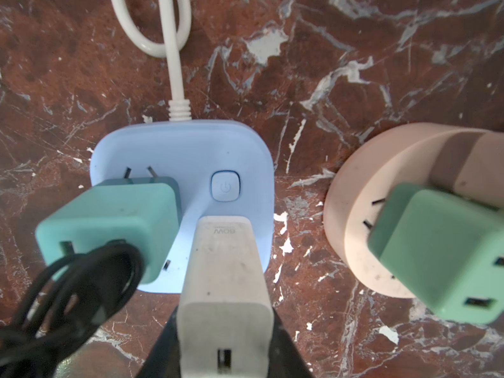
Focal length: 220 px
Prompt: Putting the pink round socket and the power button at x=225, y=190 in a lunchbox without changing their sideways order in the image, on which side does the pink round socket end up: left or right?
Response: Right

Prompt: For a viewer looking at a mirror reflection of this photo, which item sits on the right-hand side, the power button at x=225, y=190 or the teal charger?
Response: The teal charger

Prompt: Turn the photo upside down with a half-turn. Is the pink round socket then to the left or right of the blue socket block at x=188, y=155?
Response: Left

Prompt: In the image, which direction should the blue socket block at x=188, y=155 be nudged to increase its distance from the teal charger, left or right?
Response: Right

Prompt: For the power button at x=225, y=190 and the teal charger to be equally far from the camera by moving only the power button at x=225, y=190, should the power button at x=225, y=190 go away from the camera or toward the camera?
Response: Toward the camera

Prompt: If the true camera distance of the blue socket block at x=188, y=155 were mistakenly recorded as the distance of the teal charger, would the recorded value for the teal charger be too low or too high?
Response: Too high

